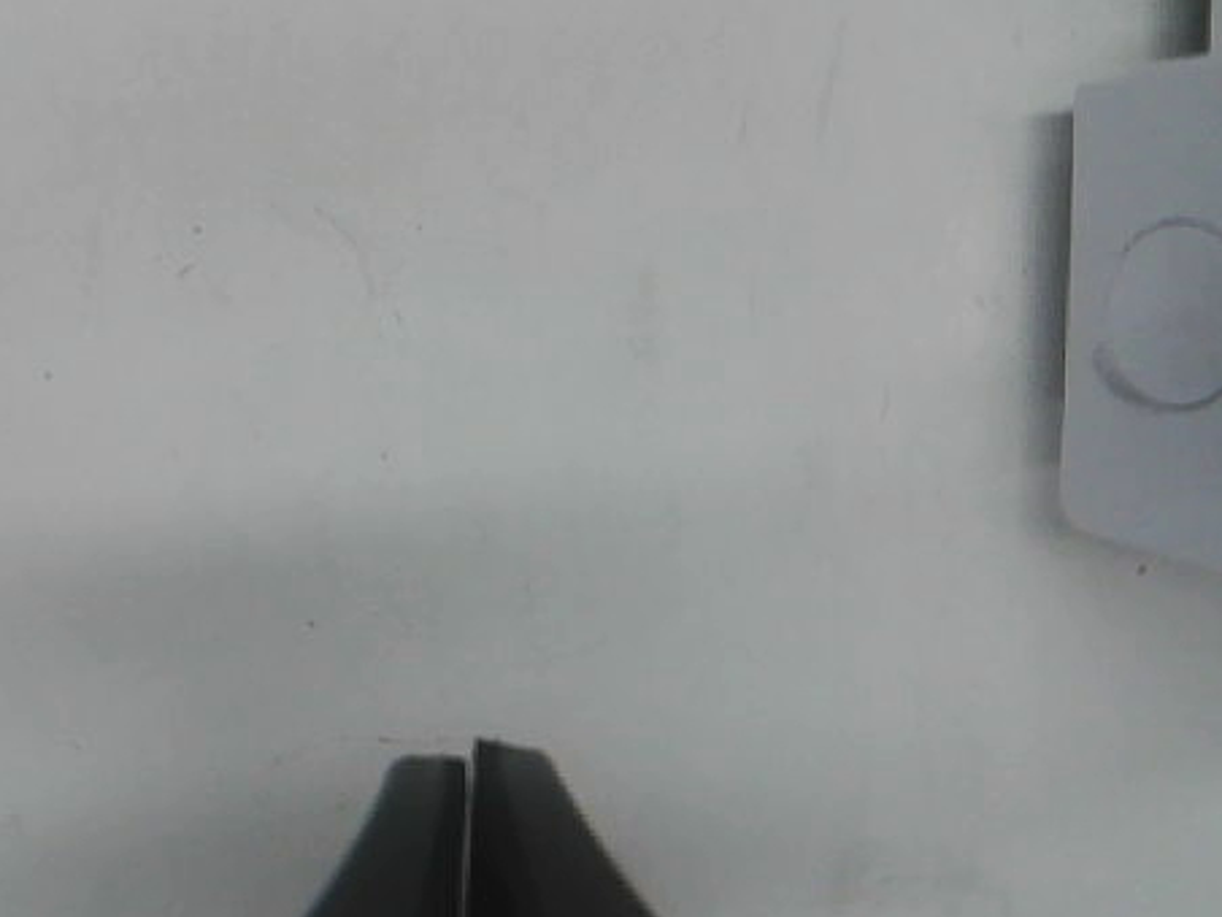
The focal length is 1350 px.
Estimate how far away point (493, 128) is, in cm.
26.3
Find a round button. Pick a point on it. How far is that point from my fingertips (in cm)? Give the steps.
Where the fingertips would meet: pixel (466, 852), depth ≈ 12.0 cm
Round button: pixel (1177, 336), depth ≈ 26.5 cm
Ahead = object depth − fingertip depth = 26.5 − 12.0 = 14.5 cm
Right of the fingertips ≈ 13.9 cm
Down from the fingertips ≈ -6.3 cm
Distance = √(ahead² + right² + down²) = √(14.5² + 13.9² + (-6.3)²) = 21.1 cm
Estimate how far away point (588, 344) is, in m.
0.275
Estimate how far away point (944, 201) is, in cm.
29.4
